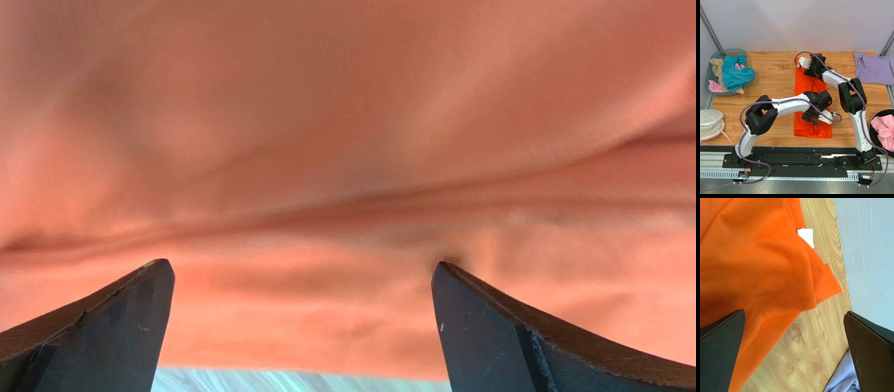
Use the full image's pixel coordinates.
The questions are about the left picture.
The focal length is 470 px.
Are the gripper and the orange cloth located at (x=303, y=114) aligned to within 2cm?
No.

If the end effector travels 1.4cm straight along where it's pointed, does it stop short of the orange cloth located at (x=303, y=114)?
Yes.

